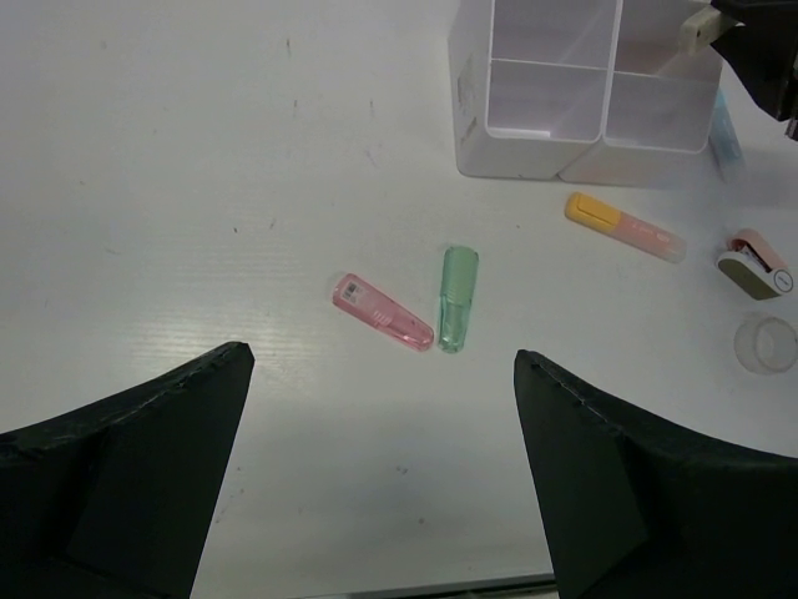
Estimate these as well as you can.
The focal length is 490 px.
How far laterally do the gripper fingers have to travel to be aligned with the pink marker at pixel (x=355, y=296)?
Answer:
Left 2.8 centimetres
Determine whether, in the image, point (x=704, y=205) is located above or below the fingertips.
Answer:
Above
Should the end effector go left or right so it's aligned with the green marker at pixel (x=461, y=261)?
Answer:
Right
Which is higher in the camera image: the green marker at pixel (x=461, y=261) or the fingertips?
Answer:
The green marker at pixel (x=461, y=261)
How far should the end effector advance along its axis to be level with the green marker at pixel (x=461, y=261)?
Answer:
19.5 centimetres
